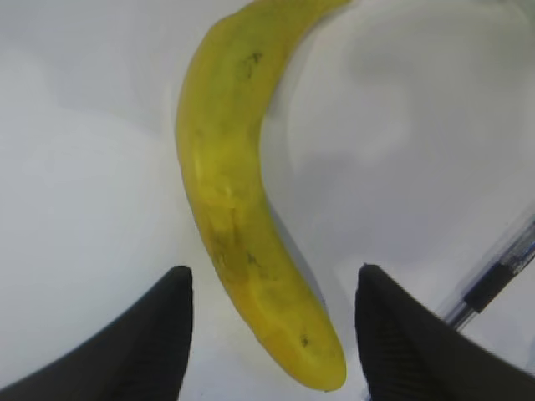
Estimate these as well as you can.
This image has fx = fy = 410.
Relative to the end effector, the banana falls on the left.
Depth-wise, along the approach, the banana lies in front of the fingers by 64 mm.
